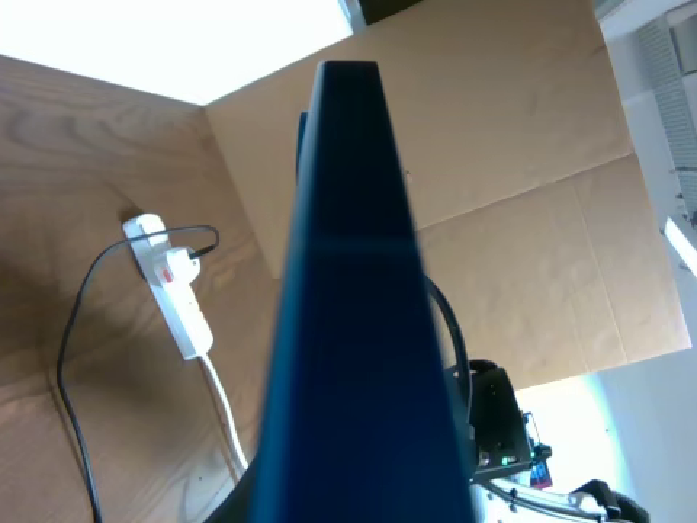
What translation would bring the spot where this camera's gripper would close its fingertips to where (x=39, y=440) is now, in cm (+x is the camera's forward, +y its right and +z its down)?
(30.8, -26.7, 12.3)

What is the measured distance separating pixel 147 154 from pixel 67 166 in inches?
7.44

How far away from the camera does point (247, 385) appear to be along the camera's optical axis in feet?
2.590

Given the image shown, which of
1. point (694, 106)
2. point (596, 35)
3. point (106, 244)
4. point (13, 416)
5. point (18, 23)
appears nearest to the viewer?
point (13, 416)

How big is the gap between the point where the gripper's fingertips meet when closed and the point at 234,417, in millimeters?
675

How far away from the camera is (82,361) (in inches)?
18.79

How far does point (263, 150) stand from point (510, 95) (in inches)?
19.90

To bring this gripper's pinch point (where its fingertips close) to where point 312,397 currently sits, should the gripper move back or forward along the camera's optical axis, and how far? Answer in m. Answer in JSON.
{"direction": "back", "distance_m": 0.049}

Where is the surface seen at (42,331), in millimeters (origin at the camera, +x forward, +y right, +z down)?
(444, -293, 67)

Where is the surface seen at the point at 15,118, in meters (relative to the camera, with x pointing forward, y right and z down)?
(0.500, -0.361, -0.155)

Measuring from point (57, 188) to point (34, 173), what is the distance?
0.098ft

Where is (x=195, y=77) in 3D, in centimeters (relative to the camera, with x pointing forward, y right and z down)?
(83.9, -27.5, -32.9)

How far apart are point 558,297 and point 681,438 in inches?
125.84

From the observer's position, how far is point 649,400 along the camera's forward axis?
3259mm

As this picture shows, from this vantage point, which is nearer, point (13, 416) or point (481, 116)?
point (13, 416)

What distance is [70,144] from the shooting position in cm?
57.3

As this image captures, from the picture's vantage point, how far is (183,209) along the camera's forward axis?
0.786 meters

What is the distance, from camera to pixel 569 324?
956 millimetres

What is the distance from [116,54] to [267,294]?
537 millimetres

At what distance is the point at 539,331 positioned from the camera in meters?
0.970

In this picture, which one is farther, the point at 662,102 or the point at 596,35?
the point at 662,102

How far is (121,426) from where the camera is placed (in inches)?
19.55

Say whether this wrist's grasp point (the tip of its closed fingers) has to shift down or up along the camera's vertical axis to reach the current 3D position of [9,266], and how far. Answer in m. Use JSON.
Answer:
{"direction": "up", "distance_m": 0.029}

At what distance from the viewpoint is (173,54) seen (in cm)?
70.1

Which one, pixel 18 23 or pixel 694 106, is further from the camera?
pixel 694 106

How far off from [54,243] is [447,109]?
28.16 inches

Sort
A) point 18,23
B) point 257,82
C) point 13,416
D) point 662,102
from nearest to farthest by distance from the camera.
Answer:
point 13,416
point 18,23
point 257,82
point 662,102
